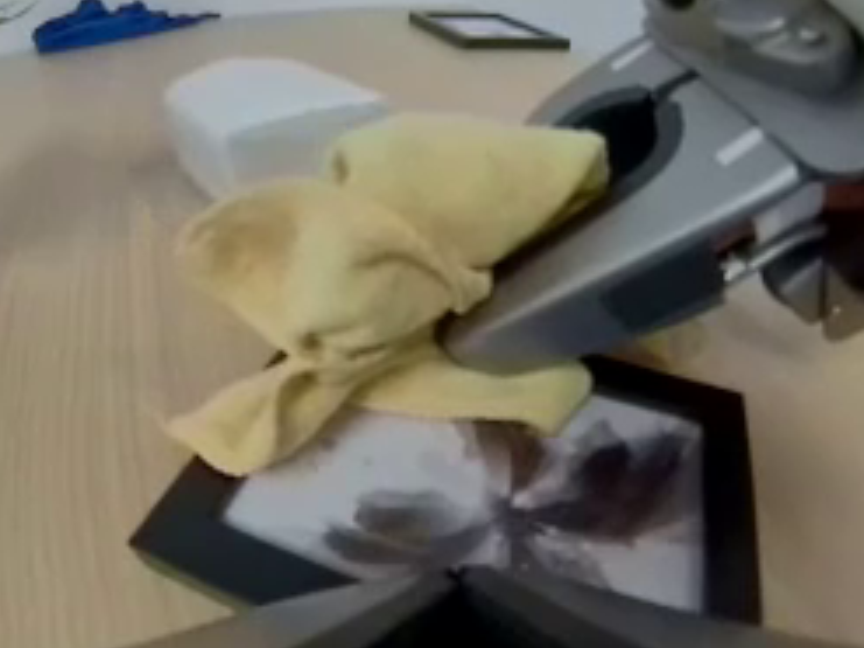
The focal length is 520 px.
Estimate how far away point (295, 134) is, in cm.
23.1
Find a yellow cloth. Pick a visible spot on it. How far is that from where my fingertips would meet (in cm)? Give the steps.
Where the fingertips would meet: at (475, 564), depth ≈ 11.0 cm
Yellow cloth: at (341, 267), depth ≈ 11.3 cm
Forward = object depth - fingertip depth = 11.3 - 11.0 = 0.3 cm
Right of the fingertips ≈ -2.9 cm
Down from the fingertips ≈ -6.5 cm
Total distance = √(forward² + right² + down²) = √(0.3² + (-2.9)² + (-6.5)²) = 7.1 cm
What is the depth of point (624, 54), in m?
0.16
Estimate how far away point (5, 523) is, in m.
0.12
